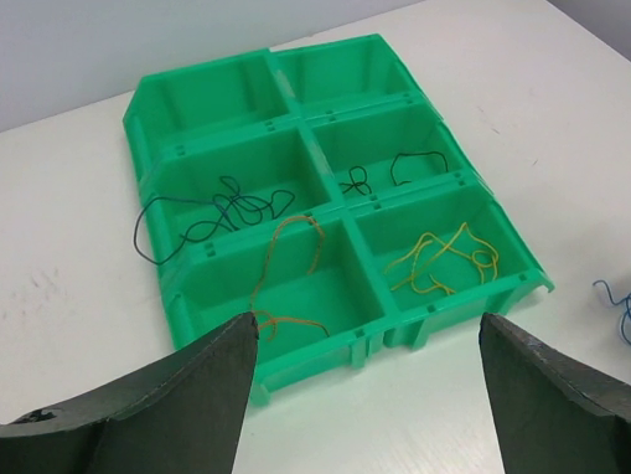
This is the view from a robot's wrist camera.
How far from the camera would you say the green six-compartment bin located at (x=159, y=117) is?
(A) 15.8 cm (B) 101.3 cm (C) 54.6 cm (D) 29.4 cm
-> C
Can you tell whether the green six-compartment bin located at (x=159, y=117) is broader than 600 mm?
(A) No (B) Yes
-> A
